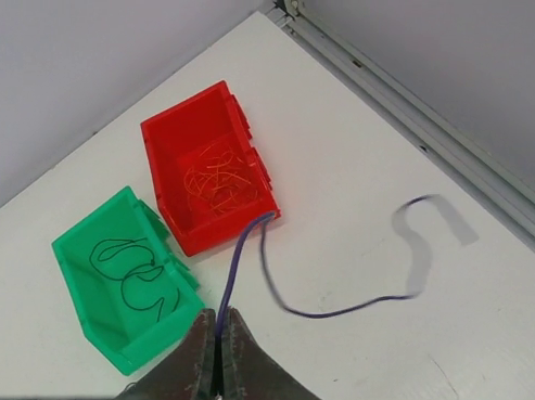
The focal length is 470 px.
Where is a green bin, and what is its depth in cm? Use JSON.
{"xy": [120, 282], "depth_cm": 59.8}
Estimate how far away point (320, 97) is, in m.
0.602
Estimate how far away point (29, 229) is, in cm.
71.0
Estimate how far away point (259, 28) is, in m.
0.695
